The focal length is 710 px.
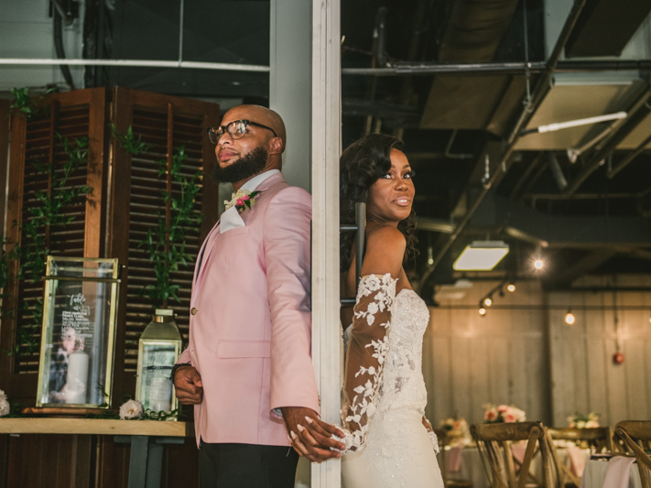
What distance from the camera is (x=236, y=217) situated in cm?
217

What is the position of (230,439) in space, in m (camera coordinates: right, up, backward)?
(-0.26, -0.54, -1.95)

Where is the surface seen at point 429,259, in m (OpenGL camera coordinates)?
(1.56, -0.23, -10.56)

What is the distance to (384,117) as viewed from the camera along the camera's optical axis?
5.76 m

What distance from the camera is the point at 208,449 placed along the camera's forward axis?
6.67ft

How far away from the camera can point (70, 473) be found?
3.18 metres

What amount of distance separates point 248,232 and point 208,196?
1871mm

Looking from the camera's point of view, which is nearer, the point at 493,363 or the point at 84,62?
the point at 84,62

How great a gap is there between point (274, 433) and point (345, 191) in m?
0.81

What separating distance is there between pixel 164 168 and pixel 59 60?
1.08m

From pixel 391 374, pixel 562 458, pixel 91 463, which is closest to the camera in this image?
pixel 391 374

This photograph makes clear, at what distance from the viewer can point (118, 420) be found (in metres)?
2.76

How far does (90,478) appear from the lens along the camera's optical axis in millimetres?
3223

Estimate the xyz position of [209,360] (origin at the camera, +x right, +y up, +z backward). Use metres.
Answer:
(-0.34, -0.34, -2.04)

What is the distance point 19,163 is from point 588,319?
11900 mm

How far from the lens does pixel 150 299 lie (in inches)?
147

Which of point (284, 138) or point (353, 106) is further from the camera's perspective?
point (353, 106)

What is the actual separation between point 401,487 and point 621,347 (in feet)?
41.5

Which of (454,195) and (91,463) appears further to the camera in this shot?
(454,195)

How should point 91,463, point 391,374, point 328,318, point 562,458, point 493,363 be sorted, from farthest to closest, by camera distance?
point 493,363 > point 562,458 > point 91,463 > point 391,374 > point 328,318

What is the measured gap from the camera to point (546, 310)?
1388cm

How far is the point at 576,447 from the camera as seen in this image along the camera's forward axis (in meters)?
8.02

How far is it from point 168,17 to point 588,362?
36.0 ft
